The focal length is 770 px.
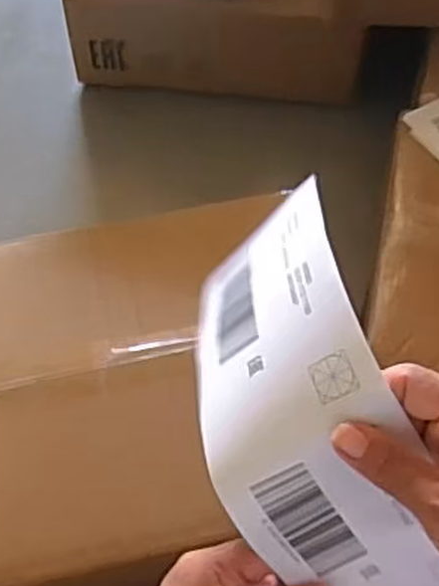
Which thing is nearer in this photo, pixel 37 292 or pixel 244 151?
pixel 37 292

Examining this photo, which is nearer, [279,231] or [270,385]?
[270,385]

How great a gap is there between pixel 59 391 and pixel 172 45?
535 mm

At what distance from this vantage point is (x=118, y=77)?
102.6cm

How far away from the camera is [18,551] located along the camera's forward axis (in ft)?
2.038

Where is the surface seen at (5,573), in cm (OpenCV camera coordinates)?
(-16.9, 22.0, 61.4)

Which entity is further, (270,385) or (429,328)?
(429,328)

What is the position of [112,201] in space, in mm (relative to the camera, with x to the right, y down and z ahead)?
(-147, -127, 1054)

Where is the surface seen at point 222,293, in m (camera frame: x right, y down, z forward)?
(0.002, 0.000, 0.471)

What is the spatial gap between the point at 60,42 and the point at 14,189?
244mm

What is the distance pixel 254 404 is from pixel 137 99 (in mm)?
737

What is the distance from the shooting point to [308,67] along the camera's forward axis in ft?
3.366

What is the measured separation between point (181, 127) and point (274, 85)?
0.459 ft

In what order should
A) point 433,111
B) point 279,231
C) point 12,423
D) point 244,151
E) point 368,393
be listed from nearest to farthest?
1. point 368,393
2. point 279,231
3. point 12,423
4. point 433,111
5. point 244,151

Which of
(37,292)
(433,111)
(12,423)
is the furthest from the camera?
(433,111)

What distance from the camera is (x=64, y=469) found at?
653mm

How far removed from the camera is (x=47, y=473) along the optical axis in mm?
650

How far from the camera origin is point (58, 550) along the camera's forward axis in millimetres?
628

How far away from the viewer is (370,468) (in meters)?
0.367

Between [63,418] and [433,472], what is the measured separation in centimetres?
39.0

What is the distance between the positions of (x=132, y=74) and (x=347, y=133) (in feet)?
1.022

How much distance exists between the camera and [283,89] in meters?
1.050

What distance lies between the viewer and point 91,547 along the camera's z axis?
2.075 feet
